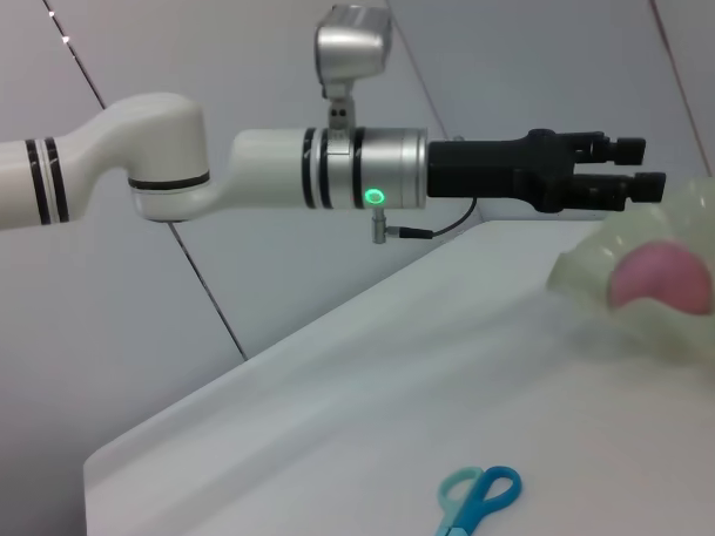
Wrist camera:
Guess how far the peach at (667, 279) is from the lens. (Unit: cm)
47.1cm.
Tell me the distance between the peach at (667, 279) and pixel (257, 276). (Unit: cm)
53.9cm.
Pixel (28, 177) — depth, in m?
0.439m.
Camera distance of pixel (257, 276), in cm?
89.7cm.
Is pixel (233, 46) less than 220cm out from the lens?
Yes.
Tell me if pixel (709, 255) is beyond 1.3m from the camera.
No.
